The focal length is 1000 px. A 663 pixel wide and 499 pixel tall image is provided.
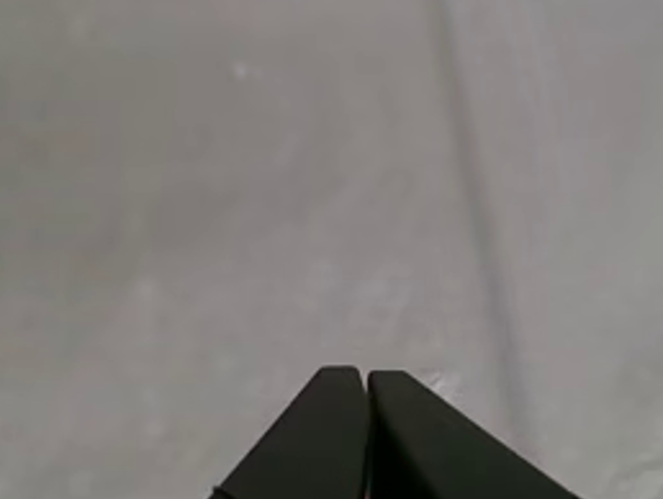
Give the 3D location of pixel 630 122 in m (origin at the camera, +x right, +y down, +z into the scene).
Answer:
(0.101, -0.043, 0.343)

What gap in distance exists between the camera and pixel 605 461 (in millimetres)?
313

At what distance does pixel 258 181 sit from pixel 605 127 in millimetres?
119

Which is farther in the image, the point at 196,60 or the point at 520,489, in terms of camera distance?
the point at 196,60

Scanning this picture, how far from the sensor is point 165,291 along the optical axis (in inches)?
12.45

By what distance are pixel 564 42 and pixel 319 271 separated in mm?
118

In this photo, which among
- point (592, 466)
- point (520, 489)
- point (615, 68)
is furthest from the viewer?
point (615, 68)

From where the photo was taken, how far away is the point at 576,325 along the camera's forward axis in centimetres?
32.3

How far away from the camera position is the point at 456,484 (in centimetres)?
7.6

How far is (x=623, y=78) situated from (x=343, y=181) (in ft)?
0.342

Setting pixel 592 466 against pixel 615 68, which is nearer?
pixel 592 466

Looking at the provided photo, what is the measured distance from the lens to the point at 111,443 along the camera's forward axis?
0.303 m

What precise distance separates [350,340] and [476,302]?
0.140 ft

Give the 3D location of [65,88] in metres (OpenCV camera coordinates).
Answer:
(-0.090, -0.055, 0.332)

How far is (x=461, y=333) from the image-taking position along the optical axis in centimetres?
32.0

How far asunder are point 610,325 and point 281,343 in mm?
105

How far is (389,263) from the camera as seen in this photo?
1.064 ft

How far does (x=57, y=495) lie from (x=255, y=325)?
0.079 metres

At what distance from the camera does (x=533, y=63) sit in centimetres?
34.5

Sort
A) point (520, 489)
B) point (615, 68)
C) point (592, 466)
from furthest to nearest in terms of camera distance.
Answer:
point (615, 68) > point (592, 466) > point (520, 489)

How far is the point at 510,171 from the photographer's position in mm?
335

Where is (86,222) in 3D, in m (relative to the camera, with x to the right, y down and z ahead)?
(-0.080, -0.009, 0.320)

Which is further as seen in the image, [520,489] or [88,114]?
[88,114]
